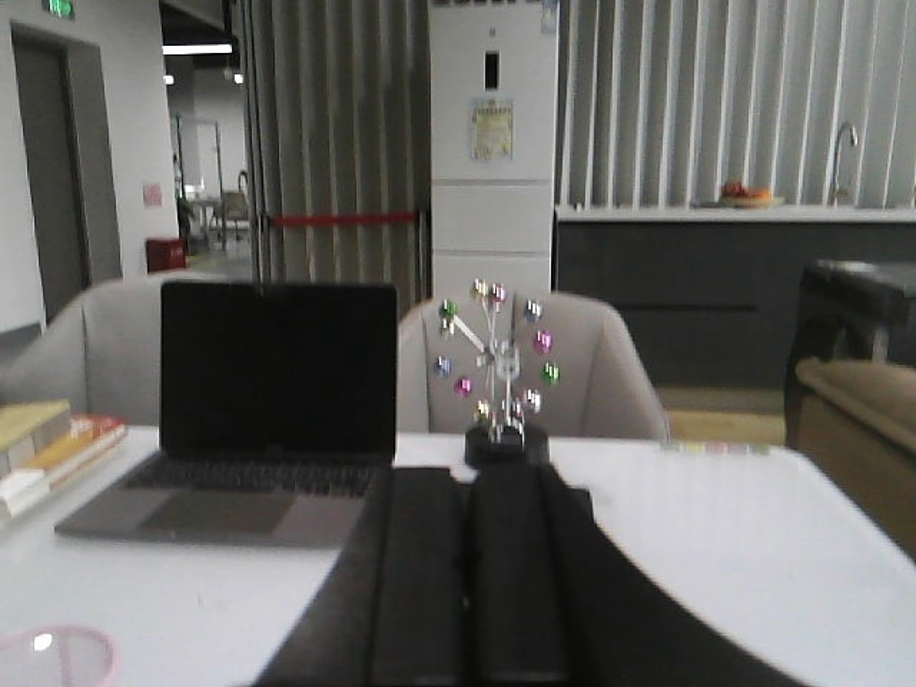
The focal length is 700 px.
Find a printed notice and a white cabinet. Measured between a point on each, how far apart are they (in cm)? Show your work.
Printed notice: at (494, 129), depth ~ 334.5 cm
White cabinet: at (494, 86), depth ~ 328.6 cm
Gap in the image plane ~ 18.1 cm
Depth gap = 334.5 - 328.6 = 5.9 cm
Straight-line distance = sqrt(gap in the image plane**2 + depth gap**2) = sqrt(18.1**2 + 5.9**2) = 19.0 cm
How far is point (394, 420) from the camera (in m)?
0.874
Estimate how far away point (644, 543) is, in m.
0.680
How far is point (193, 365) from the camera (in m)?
0.890
